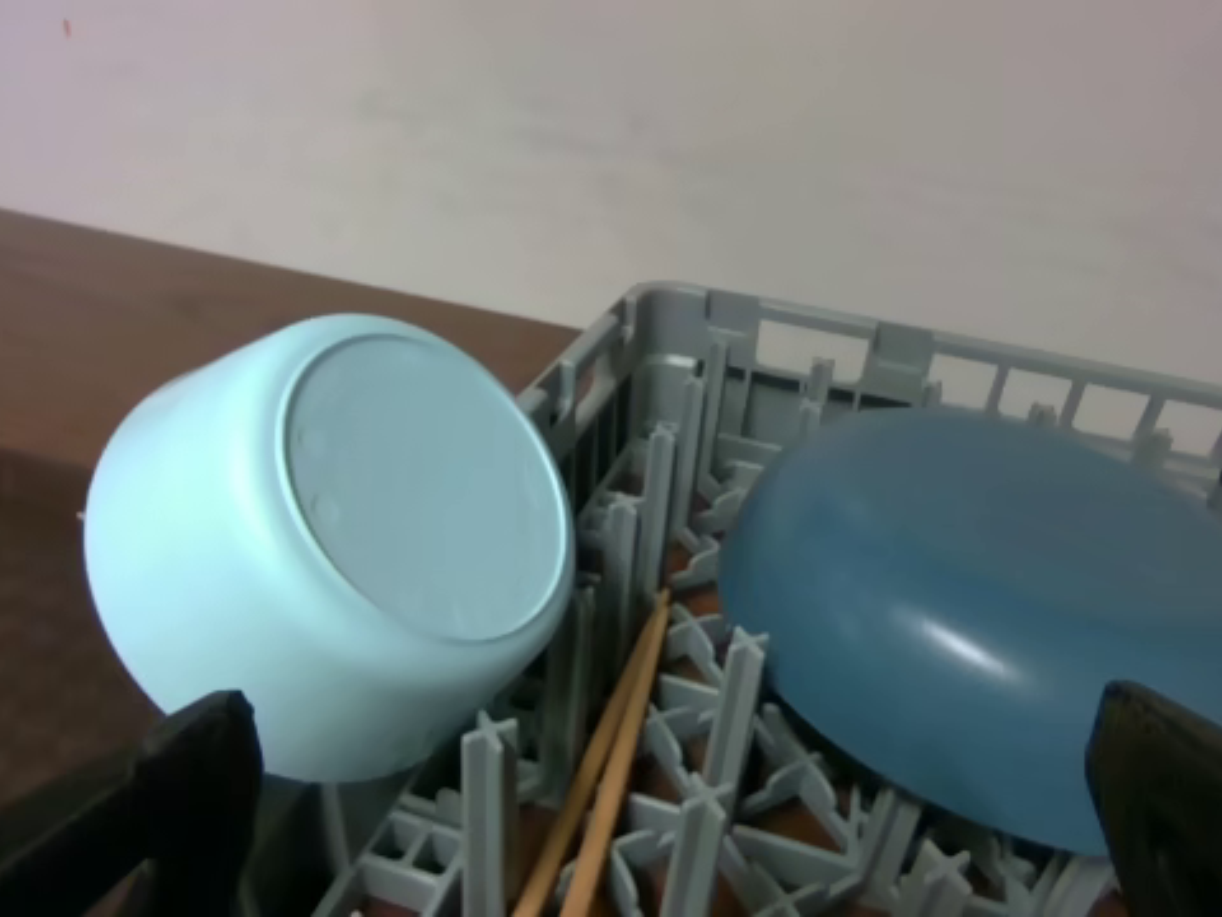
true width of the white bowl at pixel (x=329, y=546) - 11.0 centimeters
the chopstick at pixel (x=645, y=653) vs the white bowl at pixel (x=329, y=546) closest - the white bowl
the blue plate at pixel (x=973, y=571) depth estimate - 23.7 centimeters
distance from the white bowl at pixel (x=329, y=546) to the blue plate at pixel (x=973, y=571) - 17.2 centimeters
